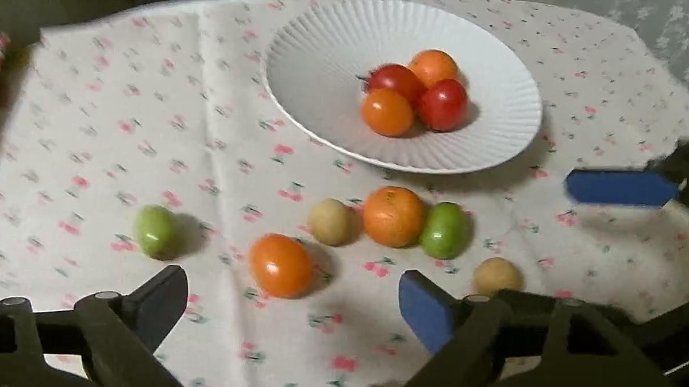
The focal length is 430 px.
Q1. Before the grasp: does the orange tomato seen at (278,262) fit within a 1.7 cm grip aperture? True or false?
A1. false

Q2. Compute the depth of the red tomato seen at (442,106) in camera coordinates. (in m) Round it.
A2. It's 0.27 m away.

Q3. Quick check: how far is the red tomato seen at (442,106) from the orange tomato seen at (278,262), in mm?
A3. Somewhere around 152 mm.

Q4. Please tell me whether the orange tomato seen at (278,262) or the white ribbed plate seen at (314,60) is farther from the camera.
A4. the white ribbed plate

